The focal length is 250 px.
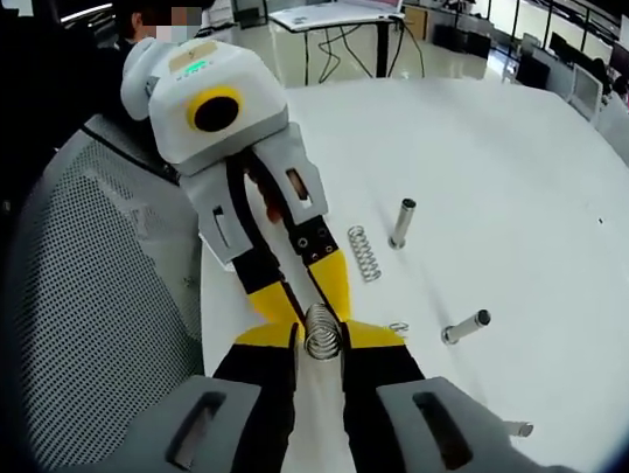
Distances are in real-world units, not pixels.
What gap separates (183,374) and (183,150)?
0.656ft

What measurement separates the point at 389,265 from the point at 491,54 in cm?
514.6

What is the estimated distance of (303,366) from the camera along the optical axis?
0.574 ft

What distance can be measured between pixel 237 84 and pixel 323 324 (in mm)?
123

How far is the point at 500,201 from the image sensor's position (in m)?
0.247

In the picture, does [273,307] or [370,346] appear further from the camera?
[273,307]

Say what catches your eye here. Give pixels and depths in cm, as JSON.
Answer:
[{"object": "upright pin", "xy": [403, 223], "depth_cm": 19.7}, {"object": "loose spring", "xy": [364, 252], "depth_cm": 22.6}]

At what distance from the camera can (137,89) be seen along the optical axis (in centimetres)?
8.4

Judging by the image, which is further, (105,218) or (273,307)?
(105,218)

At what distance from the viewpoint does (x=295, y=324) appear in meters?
0.112

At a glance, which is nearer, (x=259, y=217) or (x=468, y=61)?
(x=259, y=217)

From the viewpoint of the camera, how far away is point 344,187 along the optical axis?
0.913 ft

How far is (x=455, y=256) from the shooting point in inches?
8.45

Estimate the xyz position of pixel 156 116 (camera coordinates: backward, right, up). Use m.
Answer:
(-0.084, -0.071, 0.052)

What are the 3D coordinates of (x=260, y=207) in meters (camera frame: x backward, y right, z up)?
(-0.271, -0.060, 0.032)

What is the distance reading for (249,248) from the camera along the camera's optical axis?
136 millimetres

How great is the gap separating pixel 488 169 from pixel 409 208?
0.214 m

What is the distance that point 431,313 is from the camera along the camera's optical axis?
188 mm
